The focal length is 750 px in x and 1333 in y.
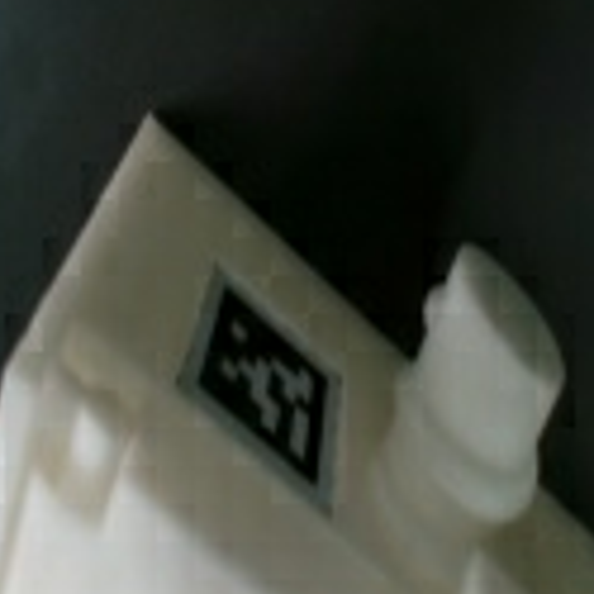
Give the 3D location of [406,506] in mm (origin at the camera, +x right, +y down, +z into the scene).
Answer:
(17, 18, 114)

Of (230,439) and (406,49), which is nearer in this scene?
(230,439)

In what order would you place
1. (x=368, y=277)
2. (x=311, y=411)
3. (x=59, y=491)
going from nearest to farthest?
1. (x=59, y=491)
2. (x=311, y=411)
3. (x=368, y=277)

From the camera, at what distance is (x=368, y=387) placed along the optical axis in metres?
0.136

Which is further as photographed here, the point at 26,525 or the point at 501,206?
the point at 501,206

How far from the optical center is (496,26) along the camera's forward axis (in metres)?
0.132

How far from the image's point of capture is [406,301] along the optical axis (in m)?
0.147

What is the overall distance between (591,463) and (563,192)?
3.5cm

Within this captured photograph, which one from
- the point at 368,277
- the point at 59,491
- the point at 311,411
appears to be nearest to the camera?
the point at 59,491

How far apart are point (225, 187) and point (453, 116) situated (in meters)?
0.043

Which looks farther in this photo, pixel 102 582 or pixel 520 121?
pixel 520 121

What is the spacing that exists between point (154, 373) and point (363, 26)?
54 mm

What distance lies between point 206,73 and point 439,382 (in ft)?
0.185

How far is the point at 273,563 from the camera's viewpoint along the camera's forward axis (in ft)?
0.329

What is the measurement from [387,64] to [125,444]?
64mm

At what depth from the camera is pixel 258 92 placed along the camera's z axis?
14.1 cm

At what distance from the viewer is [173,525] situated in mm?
96

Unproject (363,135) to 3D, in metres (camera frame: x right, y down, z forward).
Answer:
(0.012, -0.017, 0.140)

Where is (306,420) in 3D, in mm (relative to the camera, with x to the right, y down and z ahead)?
(2, 11, 120)

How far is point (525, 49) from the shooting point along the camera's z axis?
133 mm

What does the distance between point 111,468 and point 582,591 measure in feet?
0.299

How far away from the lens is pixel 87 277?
0.362ft

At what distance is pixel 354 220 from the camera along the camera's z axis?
0.473ft
